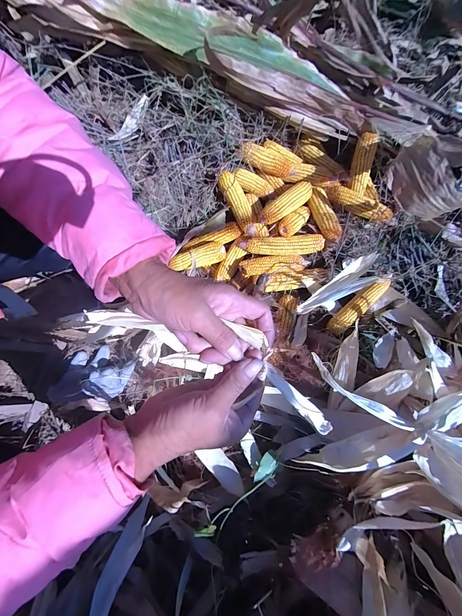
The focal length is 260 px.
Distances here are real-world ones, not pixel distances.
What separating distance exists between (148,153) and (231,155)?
289mm

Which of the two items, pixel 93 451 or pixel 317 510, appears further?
pixel 317 510

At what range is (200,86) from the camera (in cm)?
67.5

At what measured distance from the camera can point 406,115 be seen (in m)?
0.69

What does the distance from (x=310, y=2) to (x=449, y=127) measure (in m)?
0.48

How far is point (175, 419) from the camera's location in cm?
19.5

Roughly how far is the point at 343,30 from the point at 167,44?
25.56 inches

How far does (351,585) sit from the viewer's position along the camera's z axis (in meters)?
0.45

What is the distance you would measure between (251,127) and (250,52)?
0.16m

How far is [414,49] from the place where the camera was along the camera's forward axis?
0.87 metres

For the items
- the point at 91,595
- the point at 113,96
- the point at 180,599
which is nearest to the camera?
the point at 180,599

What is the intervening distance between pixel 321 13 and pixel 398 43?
287 mm

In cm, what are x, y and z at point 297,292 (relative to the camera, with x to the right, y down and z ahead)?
(18.5, -4.4, 72.6)

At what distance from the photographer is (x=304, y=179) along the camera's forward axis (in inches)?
28.44

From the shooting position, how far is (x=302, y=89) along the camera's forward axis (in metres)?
0.62

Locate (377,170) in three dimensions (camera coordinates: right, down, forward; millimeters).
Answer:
(425, -398, 749)

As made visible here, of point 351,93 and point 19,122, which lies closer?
point 19,122

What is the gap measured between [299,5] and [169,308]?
78.1 centimetres

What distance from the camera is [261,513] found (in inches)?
22.91

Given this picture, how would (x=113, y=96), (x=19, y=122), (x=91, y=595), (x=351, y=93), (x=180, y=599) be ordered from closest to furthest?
(x=19, y=122)
(x=180, y=599)
(x=91, y=595)
(x=351, y=93)
(x=113, y=96)

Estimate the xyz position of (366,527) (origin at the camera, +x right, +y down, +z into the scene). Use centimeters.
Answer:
(21.4, 34.7, 41.0)

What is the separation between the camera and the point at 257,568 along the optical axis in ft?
1.57

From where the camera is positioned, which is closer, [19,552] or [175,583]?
[19,552]
